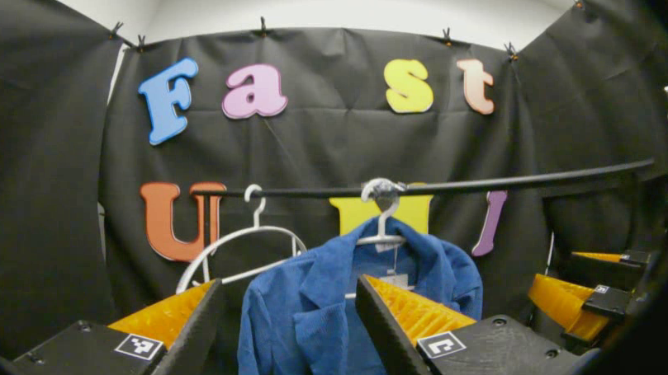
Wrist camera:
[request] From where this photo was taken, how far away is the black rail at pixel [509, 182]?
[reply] 0.287 m or so.
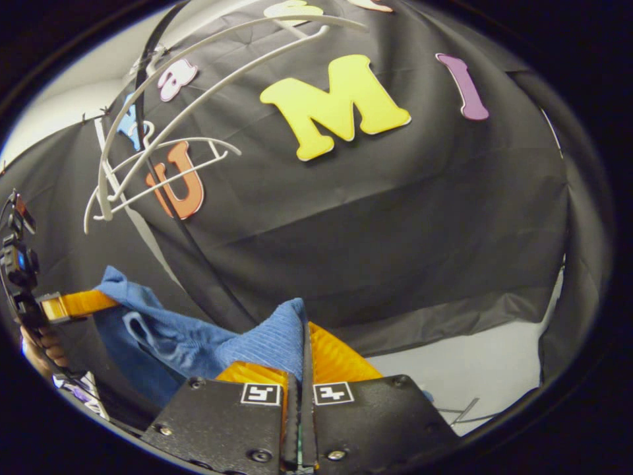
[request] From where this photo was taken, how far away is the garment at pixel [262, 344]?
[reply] 0.099 m or so.
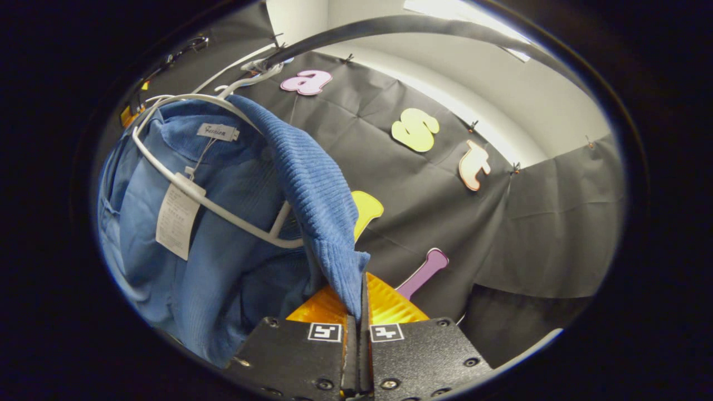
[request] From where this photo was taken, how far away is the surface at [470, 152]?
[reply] 0.711 m or so.
